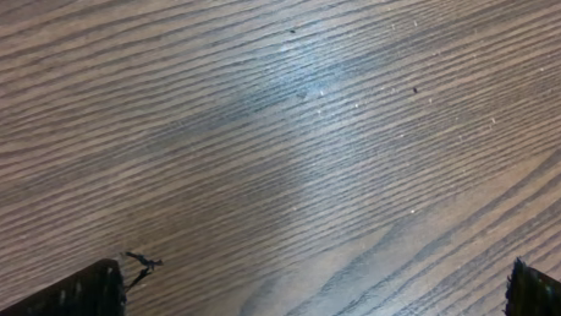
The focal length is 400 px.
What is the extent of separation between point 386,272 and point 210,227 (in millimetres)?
96

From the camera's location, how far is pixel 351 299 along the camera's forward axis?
0.691 feet

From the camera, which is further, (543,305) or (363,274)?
(363,274)

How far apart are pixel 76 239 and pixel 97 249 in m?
0.011

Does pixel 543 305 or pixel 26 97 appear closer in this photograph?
pixel 543 305

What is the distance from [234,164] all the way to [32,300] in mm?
134

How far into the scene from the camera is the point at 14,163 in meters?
0.203

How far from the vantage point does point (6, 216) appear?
0.668 ft

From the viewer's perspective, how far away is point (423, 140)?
21.0 centimetres

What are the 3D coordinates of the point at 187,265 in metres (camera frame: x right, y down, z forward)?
(-0.046, 0.053, 0.207)

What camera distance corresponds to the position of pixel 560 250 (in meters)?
0.214

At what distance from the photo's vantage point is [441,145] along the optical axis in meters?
0.211

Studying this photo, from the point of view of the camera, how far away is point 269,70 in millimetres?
206

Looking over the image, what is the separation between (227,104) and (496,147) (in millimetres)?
150

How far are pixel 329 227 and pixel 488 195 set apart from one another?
0.091 metres

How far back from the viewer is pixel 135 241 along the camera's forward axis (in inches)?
8.10

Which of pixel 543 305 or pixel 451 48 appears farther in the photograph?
pixel 451 48

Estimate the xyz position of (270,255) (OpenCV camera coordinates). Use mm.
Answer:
(-5, 50, 208)

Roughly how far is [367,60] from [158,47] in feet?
0.353

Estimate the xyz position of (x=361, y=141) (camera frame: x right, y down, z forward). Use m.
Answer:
(0.043, -0.009, 0.209)

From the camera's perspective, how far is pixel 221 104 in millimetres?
206
